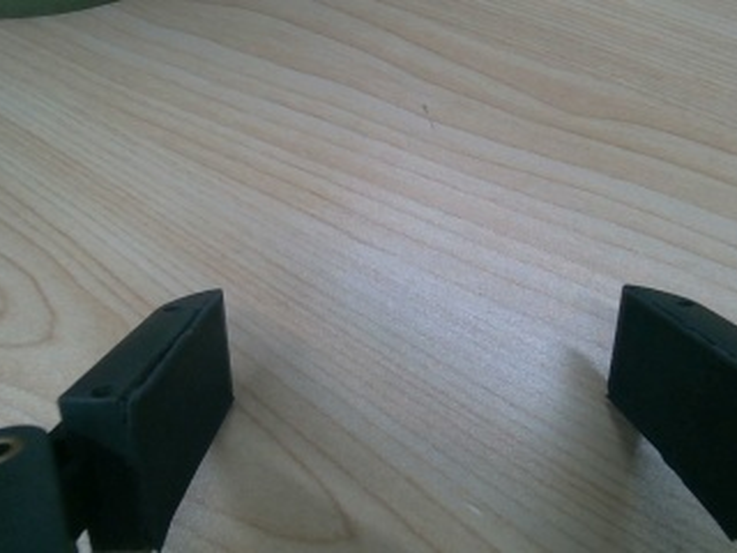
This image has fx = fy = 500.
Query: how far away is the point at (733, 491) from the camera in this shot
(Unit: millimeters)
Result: 60 mm
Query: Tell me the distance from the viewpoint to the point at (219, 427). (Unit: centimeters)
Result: 9.9 cm
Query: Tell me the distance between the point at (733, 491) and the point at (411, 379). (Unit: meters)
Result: 0.056 m
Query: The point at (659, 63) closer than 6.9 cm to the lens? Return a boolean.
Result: false
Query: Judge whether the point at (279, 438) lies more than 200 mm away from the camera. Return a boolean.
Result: false
